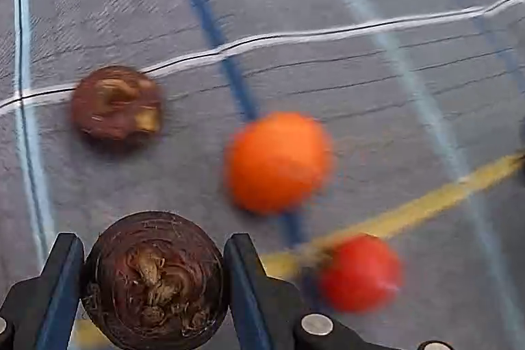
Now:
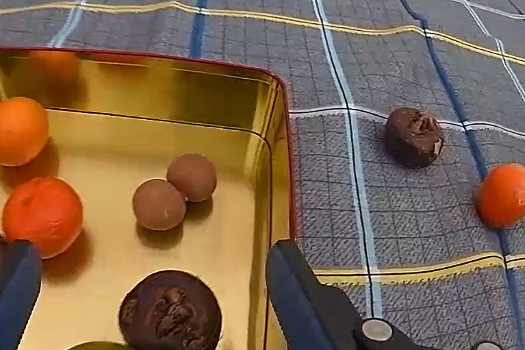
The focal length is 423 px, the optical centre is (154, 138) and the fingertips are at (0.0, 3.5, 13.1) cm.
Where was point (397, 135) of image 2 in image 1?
[77, 123]
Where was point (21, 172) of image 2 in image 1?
out of view
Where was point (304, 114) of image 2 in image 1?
out of view
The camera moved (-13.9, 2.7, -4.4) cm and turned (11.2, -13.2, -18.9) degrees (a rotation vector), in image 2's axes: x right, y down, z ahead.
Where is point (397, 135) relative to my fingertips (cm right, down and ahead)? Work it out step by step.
In image 1: (77, 123)
Lens distortion: too large to triangulate
Depth ≈ 22.3 cm
Right of the camera ≈ 14.5 cm
Down from the camera ≈ -0.2 cm
Offset = (right, down, depth) - fingertips = (14.5, -0.2, 22.3) - (0.0, 3.5, 13.1) = (14.5, -3.7, 9.2) cm
Would the fingertips close on that exact spot? no
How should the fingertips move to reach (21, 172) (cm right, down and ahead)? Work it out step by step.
In image 1: out of view, so can't triangulate
Depth ≈ 23.0 cm
Right of the camera ≈ -7.5 cm
Down from the camera ≈ 1.9 cm
Offset = (right, down, depth) - fingertips = (-7.5, 1.9, 23.0) - (0.0, 3.5, 13.1) = (-7.5, -1.6, 9.9) cm
Would the fingertips close on that exact spot? no
